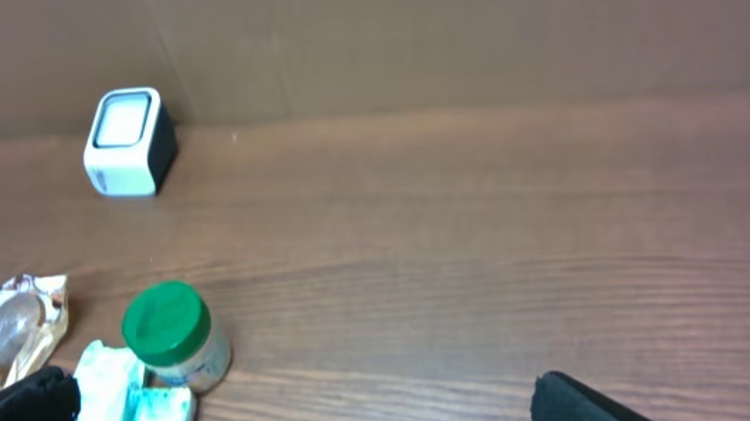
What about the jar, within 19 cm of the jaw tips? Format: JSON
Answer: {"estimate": false}
